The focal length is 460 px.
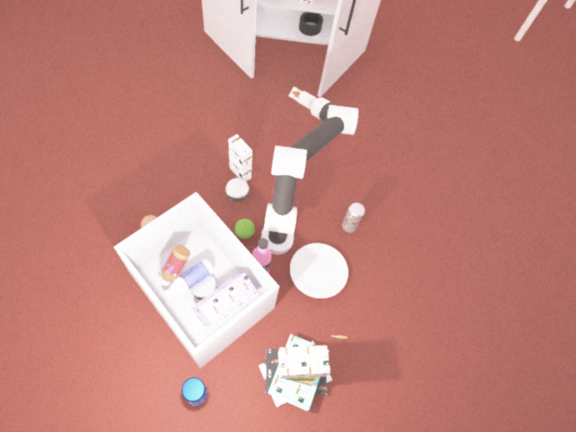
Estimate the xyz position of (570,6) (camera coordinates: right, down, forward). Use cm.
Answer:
(135.7, -100.7, 233.6)

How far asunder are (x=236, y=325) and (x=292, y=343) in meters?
0.207

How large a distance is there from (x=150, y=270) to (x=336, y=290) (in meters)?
0.628

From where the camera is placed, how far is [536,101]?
2.032 m

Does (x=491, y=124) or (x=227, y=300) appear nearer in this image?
(x=227, y=300)

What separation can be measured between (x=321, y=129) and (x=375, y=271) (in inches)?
20.58

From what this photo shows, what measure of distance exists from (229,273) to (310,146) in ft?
1.657

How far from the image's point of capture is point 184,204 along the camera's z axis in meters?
1.413

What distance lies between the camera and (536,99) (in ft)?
6.684

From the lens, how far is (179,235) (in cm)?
154.3

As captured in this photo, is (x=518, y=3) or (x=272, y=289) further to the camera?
(x=518, y=3)

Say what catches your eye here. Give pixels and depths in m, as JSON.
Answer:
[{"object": "can", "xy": [204, 288], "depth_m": 1.479}, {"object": "plate", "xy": [318, 270], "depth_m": 1.582}]

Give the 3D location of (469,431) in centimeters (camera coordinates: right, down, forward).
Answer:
(53.1, 63.5, 139.9)

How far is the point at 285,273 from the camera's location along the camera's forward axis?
1.570 m

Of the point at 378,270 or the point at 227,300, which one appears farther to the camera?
the point at 378,270

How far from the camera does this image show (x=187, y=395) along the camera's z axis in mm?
1249

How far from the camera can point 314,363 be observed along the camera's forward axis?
1228mm

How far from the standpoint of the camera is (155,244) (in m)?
1.472
